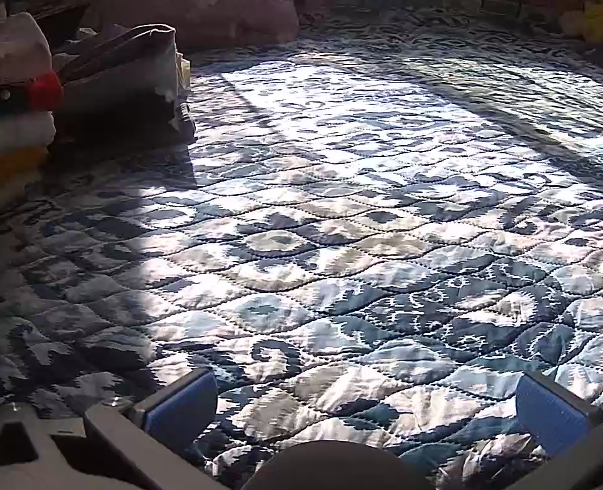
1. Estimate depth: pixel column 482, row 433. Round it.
It's roughly 28cm from the lens.
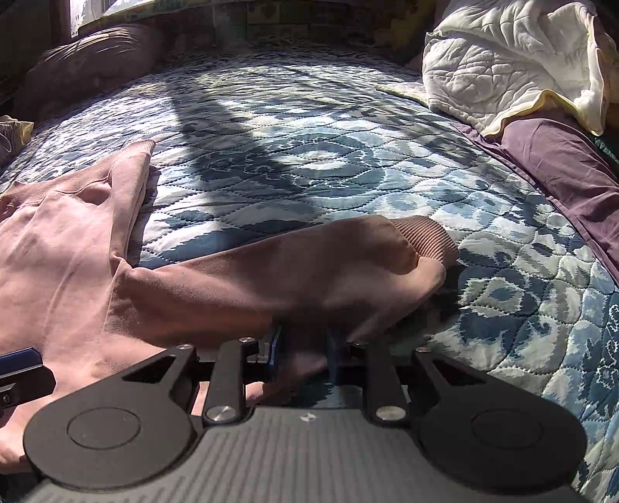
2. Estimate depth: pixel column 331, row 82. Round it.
It's roughly 60cm from the lens.
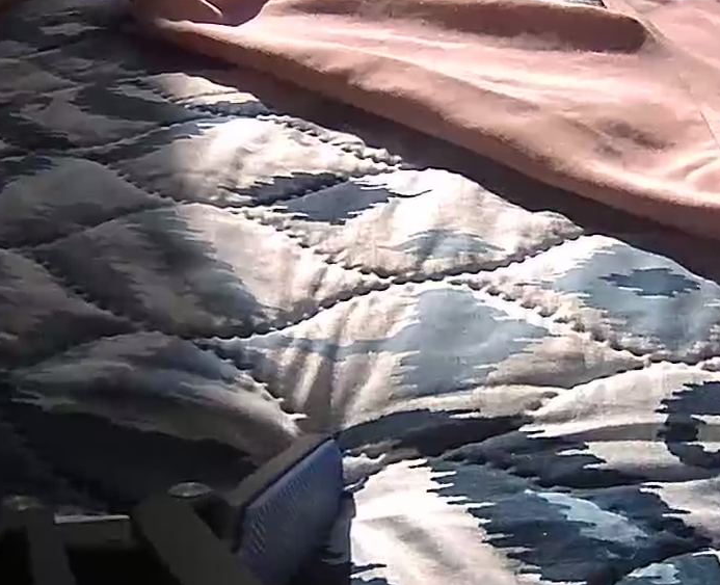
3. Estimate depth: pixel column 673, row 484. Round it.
It's roughly 14cm from the lens.
